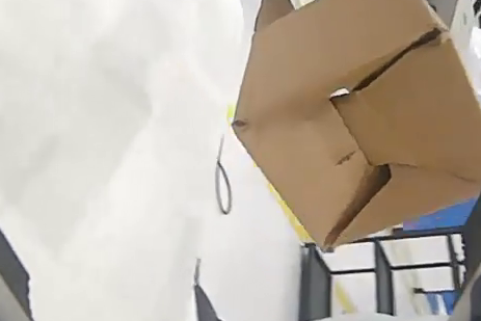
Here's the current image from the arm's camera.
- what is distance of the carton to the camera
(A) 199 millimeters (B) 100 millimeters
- (A)
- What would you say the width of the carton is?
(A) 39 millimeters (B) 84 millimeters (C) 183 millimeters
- (B)
